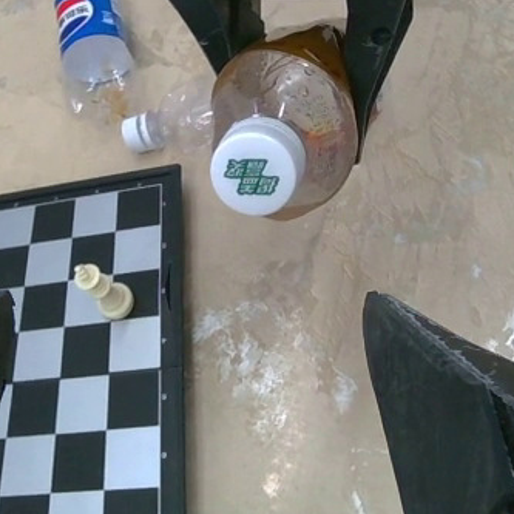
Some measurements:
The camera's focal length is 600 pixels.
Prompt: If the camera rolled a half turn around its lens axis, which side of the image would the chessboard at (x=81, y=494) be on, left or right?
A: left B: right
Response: B

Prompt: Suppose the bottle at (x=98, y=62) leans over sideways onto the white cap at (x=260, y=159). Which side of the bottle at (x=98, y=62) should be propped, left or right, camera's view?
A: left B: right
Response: B

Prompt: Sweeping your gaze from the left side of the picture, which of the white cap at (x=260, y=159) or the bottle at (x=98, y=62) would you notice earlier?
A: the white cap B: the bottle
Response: B

